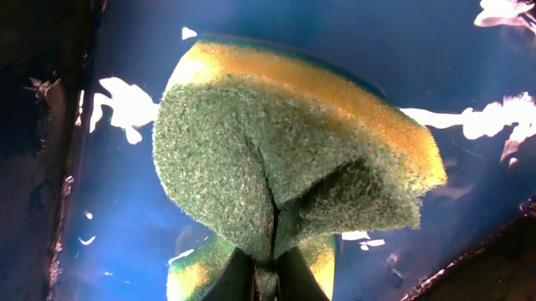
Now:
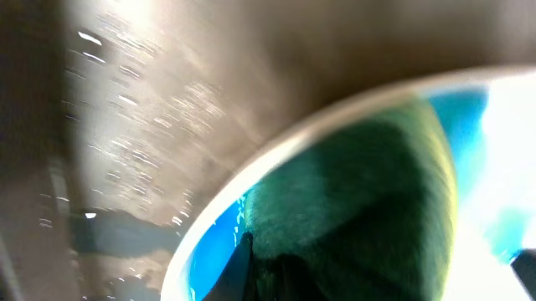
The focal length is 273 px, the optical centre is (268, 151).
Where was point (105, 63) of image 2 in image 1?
out of view
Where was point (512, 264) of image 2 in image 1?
out of view
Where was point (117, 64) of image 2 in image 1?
out of view
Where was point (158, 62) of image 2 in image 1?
out of view
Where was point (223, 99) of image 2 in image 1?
out of view
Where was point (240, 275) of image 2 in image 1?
on the gripper
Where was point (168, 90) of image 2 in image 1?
out of view
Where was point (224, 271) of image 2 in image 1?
on the gripper
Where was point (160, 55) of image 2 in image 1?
out of view
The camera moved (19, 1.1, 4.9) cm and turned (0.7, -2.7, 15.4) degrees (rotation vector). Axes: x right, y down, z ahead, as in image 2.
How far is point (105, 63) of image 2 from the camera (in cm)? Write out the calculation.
Match in image 1: out of view, so can't triangulate
Depth ~ 6.8 cm
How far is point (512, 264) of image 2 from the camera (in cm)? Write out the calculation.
Match in image 1: out of view, so can't triangulate
Depth ~ 14.0 cm
